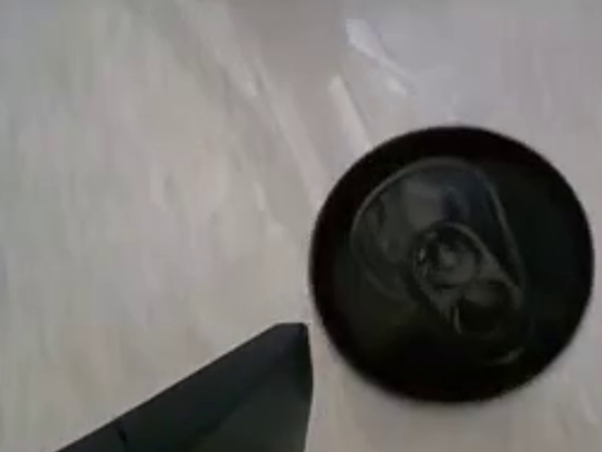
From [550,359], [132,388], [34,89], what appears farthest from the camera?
[34,89]

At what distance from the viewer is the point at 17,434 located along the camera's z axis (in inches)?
13.06

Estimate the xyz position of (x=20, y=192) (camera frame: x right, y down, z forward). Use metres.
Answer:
(-0.116, -0.014, 0.357)

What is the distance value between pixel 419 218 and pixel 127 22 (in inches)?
6.33

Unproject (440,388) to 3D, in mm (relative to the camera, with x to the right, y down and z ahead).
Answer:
(54, 62, 292)

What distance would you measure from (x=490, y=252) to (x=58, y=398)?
0.181 metres

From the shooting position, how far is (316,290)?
31.3 centimetres

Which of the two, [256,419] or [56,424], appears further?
[56,424]

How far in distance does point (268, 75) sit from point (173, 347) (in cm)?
12.0

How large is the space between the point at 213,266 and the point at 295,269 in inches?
1.32

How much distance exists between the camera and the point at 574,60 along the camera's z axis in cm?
30.8

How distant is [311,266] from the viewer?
31.6cm

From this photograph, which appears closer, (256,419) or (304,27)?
(256,419)

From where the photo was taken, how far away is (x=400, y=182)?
0.313 metres

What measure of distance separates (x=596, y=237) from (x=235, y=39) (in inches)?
6.95

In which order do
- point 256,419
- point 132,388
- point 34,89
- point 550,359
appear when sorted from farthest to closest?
point 34,89 → point 132,388 → point 550,359 → point 256,419

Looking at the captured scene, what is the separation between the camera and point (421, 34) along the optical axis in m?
0.328

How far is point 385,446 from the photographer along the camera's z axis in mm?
293

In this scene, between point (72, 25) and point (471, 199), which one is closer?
point (471, 199)

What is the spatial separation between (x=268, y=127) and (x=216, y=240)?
0.170ft

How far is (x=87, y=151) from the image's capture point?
0.354 metres

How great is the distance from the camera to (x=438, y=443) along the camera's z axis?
0.288m

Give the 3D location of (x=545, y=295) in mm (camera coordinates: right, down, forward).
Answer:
(95, 27, 289)
